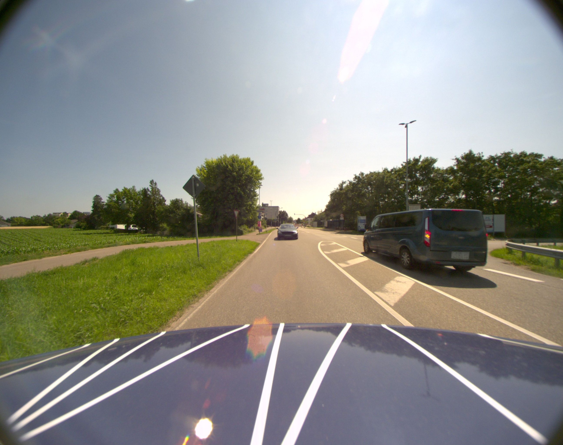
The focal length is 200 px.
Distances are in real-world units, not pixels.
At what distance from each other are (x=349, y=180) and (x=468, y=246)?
153 feet

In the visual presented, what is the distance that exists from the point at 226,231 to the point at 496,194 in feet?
148

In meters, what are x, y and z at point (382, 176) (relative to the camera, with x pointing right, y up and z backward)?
(15.67, 7.53, -31.00)

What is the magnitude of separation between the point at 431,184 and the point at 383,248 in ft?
95.1

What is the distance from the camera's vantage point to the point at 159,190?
164 ft

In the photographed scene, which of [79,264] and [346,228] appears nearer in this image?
[79,264]

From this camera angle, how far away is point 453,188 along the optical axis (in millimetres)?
27112

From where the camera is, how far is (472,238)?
4.43 metres

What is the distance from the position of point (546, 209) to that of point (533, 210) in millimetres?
3586

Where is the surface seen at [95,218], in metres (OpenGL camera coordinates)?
(-71.67, 2.21, -75.73)

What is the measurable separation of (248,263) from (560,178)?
1656 inches

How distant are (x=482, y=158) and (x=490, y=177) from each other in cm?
331

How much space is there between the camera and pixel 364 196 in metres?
33.8

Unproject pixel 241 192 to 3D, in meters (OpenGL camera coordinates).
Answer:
(-6.58, 5.17, -31.77)

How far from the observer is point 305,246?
13.6 metres

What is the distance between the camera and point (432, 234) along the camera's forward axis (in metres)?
5.45

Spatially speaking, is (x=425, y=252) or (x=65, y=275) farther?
(x=65, y=275)

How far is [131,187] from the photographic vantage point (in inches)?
2285

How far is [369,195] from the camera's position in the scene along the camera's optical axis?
1520 inches

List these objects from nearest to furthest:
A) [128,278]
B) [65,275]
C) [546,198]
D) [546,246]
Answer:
[128,278] < [65,275] < [546,246] < [546,198]

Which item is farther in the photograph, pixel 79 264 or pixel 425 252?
pixel 79 264

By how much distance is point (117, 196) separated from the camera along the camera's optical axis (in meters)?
56.5

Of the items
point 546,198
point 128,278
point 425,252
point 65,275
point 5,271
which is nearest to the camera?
point 425,252
